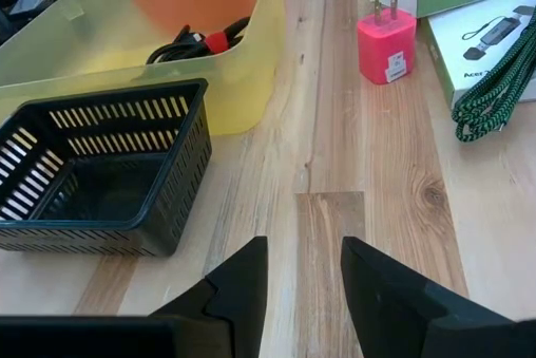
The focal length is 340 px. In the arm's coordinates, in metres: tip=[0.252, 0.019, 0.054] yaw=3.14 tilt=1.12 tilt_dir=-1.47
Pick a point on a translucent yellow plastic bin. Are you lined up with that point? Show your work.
Translucent yellow plastic bin: pixel (242, 74)
Spot straight below the gripper: (327, 330)
Gap right in the picture ≈ -0.034 m
Gap up in the picture ≈ 0.145 m
Picture right, in the arm's axes = (cos(yaw), sin(yaw)) = (cos(3.14), sin(3.14)) = (-1.000, 0.002)
Picture up, in the arm's axes = (-sin(yaw), cos(yaw)) = (-0.002, -1.000)
Move = gap right * picture right + gap up * picture up = -0.034 * (-1.000, 0.002) + 0.145 * (-0.002, -1.000) = (0.034, -0.145) m
Target = tip + move = (0.252, 0.019) + (0.034, -0.145) = (0.286, -0.126) m
Length of the move = sqrt(0.034^2 + (-0.145)^2) = 0.149 m
Lined up (within 0.02 m)? 0.149 >= 0.02, so no
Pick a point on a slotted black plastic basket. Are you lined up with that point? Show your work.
Slotted black plastic basket: pixel (62, 180)
Spot straight below the gripper: (327, 330)
Gap right in the picture ≈ -0.190 m
Gap up in the picture ≈ 0.127 m
Picture right, in the arm's axes = (cos(yaw), sin(yaw)) = (cos(3.14), sin(3.14)) = (-1.000, 0.002)
Picture up, in the arm's axes = (-sin(yaw), cos(yaw)) = (-0.002, -1.000)
Move = gap right * picture right + gap up * picture up = -0.190 * (-1.000, 0.002) + 0.127 * (-0.002, -1.000) = (0.190, -0.127) m
Target = tip + move = (0.252, 0.019) + (0.190, -0.127) = (0.442, -0.108) m
Length of the move = sqrt(0.190^2 + (-0.127)^2) = 0.229 m
Lined up (within 0.02 m)? 0.229 >= 0.02, so no
